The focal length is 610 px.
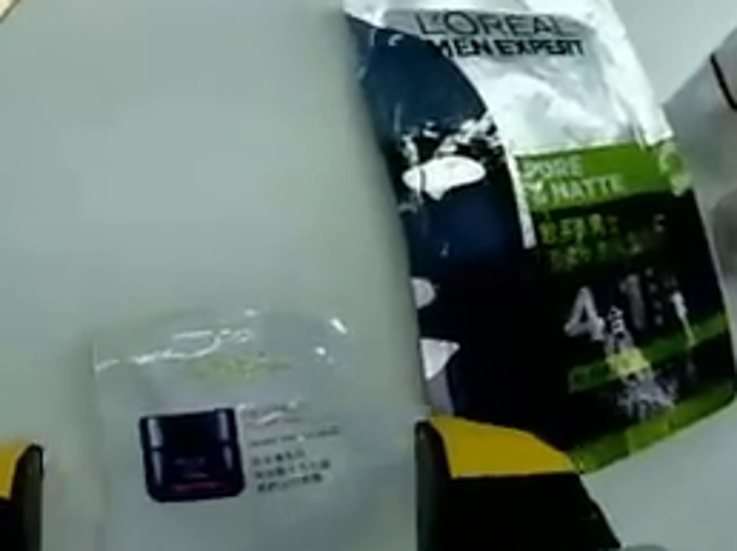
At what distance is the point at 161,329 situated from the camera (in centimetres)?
14.4

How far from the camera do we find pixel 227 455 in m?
0.14

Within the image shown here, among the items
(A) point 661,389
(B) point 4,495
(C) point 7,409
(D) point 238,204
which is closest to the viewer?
(B) point 4,495

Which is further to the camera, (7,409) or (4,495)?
(7,409)

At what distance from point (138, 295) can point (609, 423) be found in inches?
5.52

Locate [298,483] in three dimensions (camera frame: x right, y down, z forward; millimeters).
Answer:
(-15, 53, 145)

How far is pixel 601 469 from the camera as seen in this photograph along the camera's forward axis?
16.9cm

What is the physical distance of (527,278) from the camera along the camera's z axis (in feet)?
0.56

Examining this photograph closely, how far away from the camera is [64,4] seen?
15.6 centimetres

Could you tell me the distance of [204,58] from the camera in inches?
6.47

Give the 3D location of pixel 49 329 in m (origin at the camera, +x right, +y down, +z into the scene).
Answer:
(-0.078, 0.016, 0.136)

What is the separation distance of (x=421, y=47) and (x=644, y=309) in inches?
4.33

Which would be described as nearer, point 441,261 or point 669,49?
point 441,261

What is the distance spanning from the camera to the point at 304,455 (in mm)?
147

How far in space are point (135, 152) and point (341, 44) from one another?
7.3 cm

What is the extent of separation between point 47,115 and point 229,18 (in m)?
0.06

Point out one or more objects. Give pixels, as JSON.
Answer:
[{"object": "clear sachet", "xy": [221, 438]}]

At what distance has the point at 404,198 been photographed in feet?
0.54
